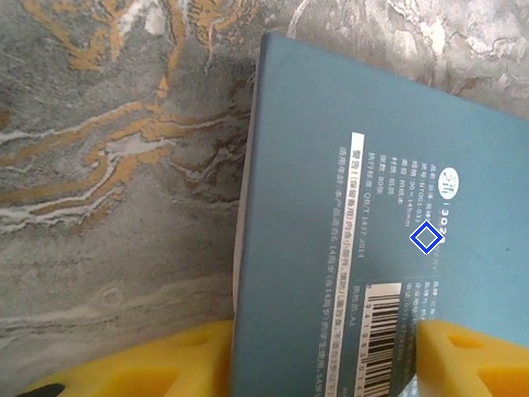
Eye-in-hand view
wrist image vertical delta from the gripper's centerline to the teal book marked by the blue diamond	up by 2.2 centimeters
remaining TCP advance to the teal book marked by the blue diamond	0.9 centimeters
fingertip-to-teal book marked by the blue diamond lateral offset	right by 2.1 centimeters
